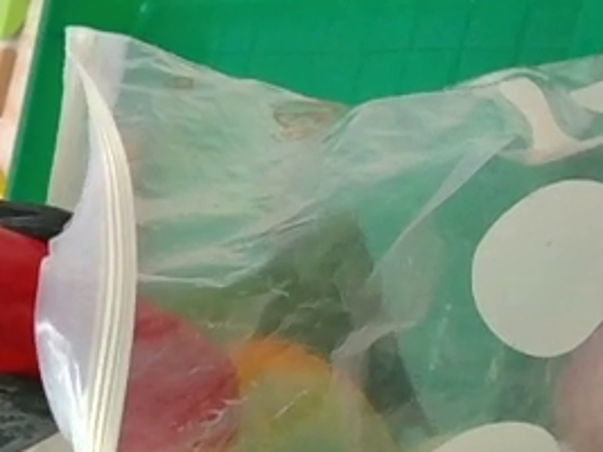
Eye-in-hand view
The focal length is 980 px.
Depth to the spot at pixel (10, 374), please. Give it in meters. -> 0.142
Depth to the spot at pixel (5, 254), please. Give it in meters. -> 0.142
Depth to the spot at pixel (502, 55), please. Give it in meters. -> 0.404
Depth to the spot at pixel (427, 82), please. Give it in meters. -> 0.428
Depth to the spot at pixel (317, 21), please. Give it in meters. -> 0.486
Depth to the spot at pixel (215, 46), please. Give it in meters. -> 0.544
